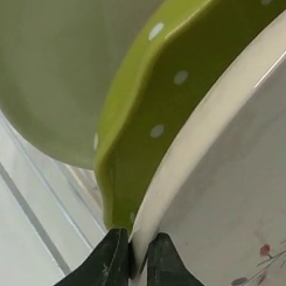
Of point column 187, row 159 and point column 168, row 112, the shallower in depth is point column 187, row 159.
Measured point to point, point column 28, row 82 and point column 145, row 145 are 7cm apart.
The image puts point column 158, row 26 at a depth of 16cm.
